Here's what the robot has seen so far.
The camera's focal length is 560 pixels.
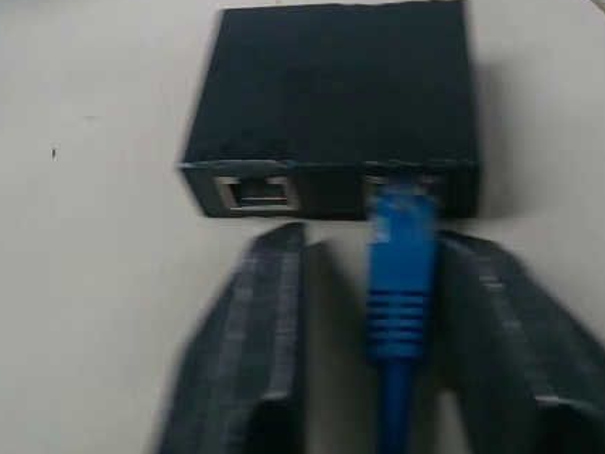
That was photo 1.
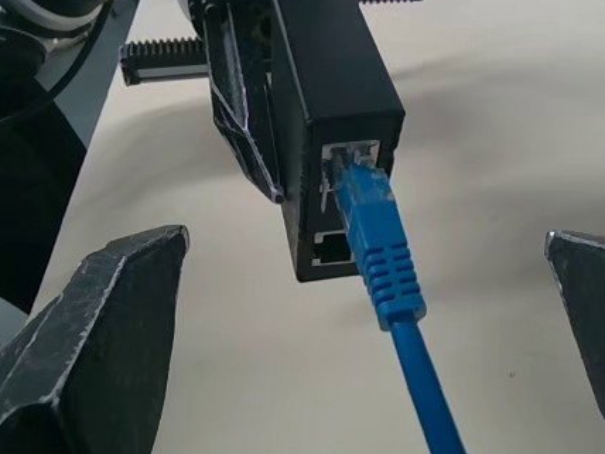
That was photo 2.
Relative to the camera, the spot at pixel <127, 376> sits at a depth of 7.4 centimeters.
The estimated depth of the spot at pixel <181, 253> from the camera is 10.4 centimeters.
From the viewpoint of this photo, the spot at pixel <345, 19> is 12.7 centimeters away.
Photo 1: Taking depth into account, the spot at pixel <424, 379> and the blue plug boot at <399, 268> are 1.8 centimeters apart.
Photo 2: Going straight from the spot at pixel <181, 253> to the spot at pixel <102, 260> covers 2.7 centimeters.
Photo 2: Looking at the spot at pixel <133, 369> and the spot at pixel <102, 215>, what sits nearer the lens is the spot at pixel <133, 369>.
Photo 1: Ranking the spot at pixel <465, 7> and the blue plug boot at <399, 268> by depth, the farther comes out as the spot at pixel <465, 7>.
